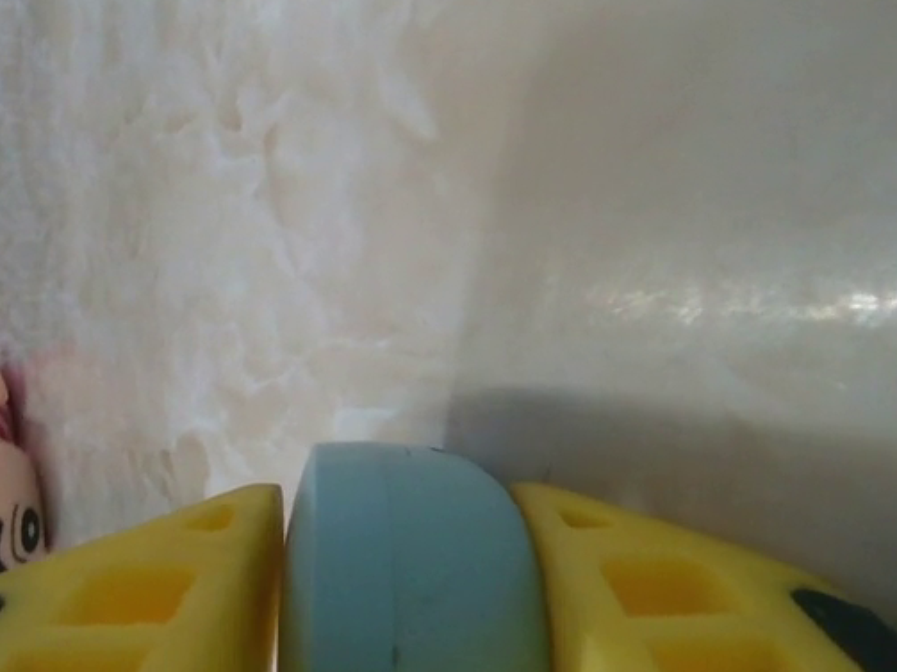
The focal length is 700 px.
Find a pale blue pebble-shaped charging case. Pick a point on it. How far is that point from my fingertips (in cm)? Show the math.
Where the fingertips would meet: pixel (397, 520), depth ≈ 9.3 cm
Pale blue pebble-shaped charging case: pixel (402, 533), depth ≈ 7.6 cm
Forward = object depth − fingertip depth = 7.6 − 9.3 = -1.7 cm
Right of the fingertips ≈ 0.0 cm
Down from the fingertips ≈ -0.5 cm
Straight-line distance = √(forward² + right² + down²) = √((-1.7)² + 0.0² + (-0.5)²) = 1.8 cm
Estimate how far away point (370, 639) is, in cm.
6.7
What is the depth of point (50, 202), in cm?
32.6
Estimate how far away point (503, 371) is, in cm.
10.5
